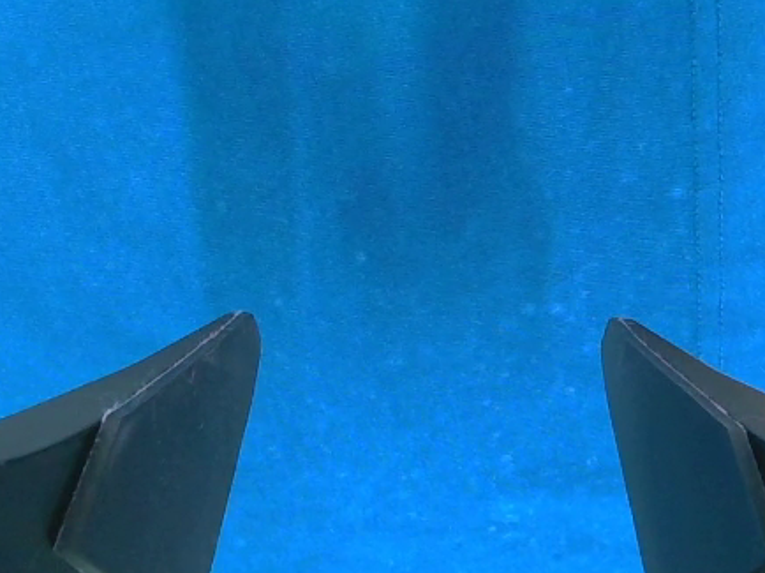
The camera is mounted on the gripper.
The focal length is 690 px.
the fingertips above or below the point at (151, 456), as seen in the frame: above
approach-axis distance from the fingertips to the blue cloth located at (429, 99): 0.062 m
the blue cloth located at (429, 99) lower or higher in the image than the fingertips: higher
